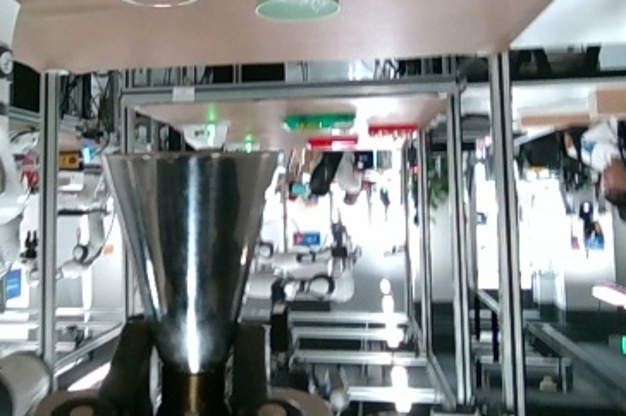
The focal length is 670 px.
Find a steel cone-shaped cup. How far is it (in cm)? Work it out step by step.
Position in the image: (188, 207)
Edges: (190, 153), (190, 373)
Span in the image = 373 - 153 = 220 px
Real span ≈ 4.7 cm
Distance from the camera = focal length × real span / span in the image = 670 × 4.7 / 220 = 14.3 cm
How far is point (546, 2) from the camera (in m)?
1.233
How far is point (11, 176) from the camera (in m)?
1.122
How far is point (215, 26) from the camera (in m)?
1.381
